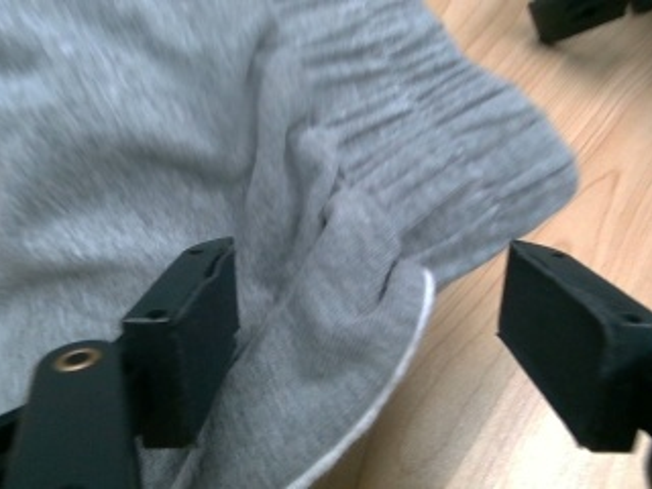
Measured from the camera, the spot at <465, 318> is 151 millimetres away.
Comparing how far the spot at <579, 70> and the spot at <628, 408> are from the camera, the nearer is the spot at <628, 408>.
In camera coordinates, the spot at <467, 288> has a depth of 158 millimetres.
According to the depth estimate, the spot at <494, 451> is 130 millimetres from the camera.
